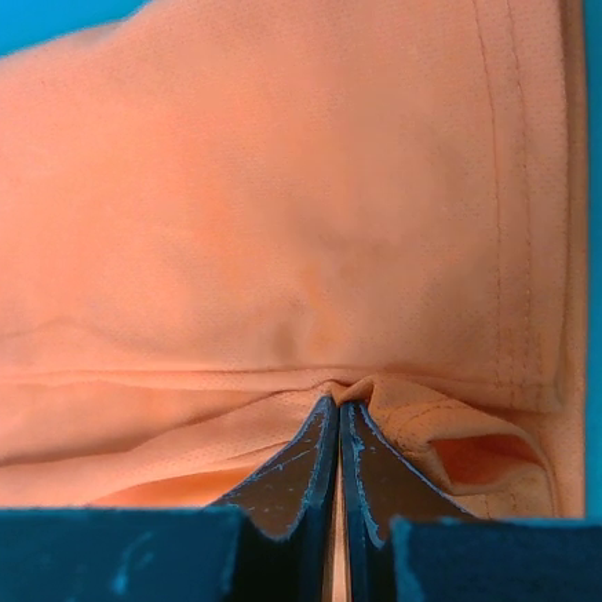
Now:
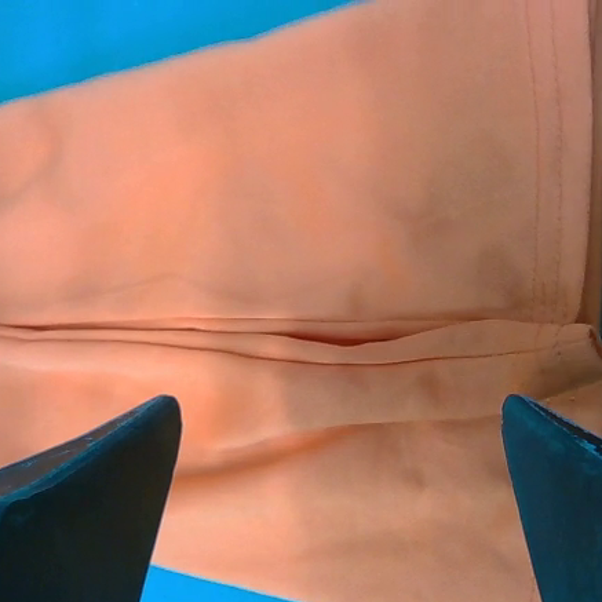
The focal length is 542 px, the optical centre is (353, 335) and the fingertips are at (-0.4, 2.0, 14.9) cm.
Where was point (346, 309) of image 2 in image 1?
[271, 358]
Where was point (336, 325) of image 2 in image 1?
[261, 378]
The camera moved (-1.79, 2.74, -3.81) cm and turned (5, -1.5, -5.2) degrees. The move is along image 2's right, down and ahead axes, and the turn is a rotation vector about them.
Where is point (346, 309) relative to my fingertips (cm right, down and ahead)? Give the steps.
Match in image 1: (271, 358)
Lens distortion: small
Corrected for the turn = (271, 358) rotated by (-5, 1.5, 5.2) degrees = (281, 399)
Disparity in y = 399 - 309 = 90 px
Pixels from centre = 399 - 335 = 64 px
Depth = (focal length * move down - pixels from centre * move ahead) / disparity = (542 * 2.74 - 64 * (-3.81)) / 90 = (1485.08 - (-243.84)) / 90 = 1728.92 / 90 = 19.2 cm
Right of the camera = (x - centre x) * depth / focal length = (346 - 353) * 19.2 / 542 = -0.2 cm
Down from the camera = (y - centre y) * depth / focal length = (309 - 335) * 19.2 / 542 = -0.9 cm
Offset = (right, down, depth) - fingertips = (-0.2, -0.9, 19.2) - (-0.4, 2.0, 14.9) = (0.2, -2.9, 4.3) cm
Between the fingers? no
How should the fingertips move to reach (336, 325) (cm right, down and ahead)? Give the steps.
Match in image 1: (261, 378)
Lens distortion: small
Corrected for the turn = (261, 378) rotated by (-5, 1.5, 5.2) degrees = (269, 418)
Disparity in y = 418 - 325 = 93 px
Pixels from centre = 418 - 335 = 83 px
Depth = (focal length * move down - pixels from centre * move ahead) / disparity = (542 * 2.74 - 83 * (-3.81)) / 93 = (1485.08 - (-316.23)) / 93 = 1801.31 / 93 = 19.4 cm
Right of the camera = (x - centre x) * depth / focal length = (336 - 353) * 19.4 / 542 = -0.6 cm
Down from the camera = (y - centre y) * depth / focal length = (325 - 335) * 19.4 / 542 = -0.4 cm
Offset = (right, down, depth) - fingertips = (-0.6, -0.4, 19.4) - (-0.4, 2.0, 14.9) = (-0.2, -2.4, 4.5) cm
Between the fingers? no
